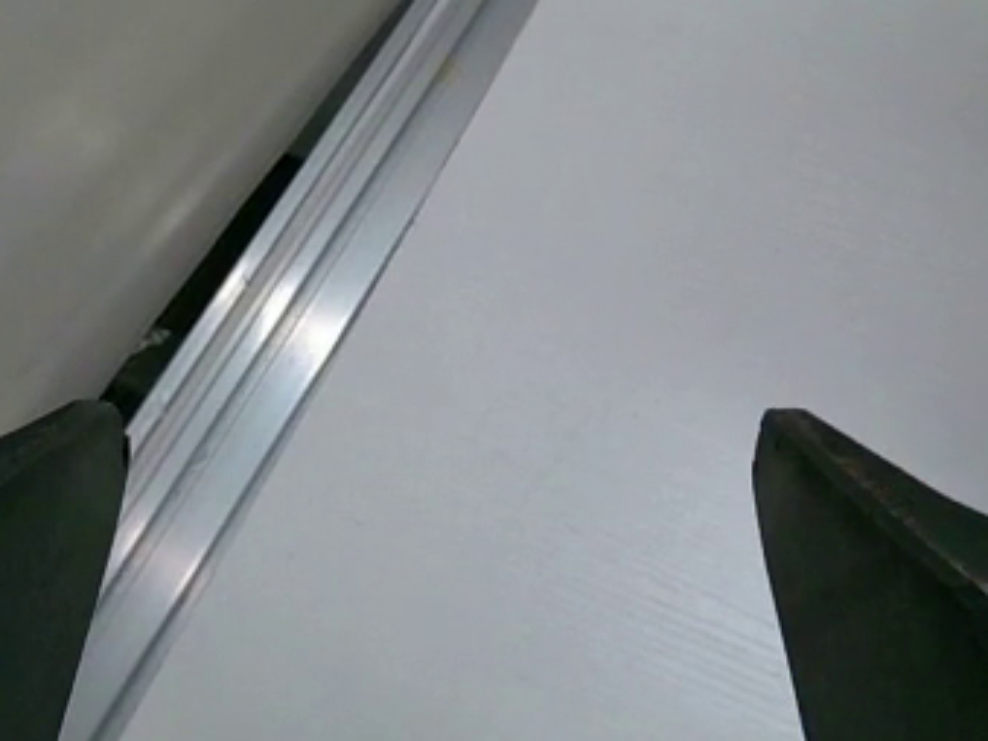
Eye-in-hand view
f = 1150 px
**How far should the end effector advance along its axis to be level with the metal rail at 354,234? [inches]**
10.6 in from the fingertips.

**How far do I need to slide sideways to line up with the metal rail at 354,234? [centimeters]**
For the metal rail at 354,234: 5.1 cm left.

